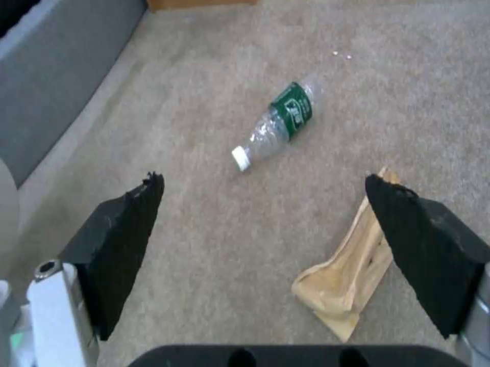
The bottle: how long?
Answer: Lengthwise, the bottle comes in at around 21.5 cm.
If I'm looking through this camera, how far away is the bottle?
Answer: The bottle appears at a camera distance of 40.8 cm.
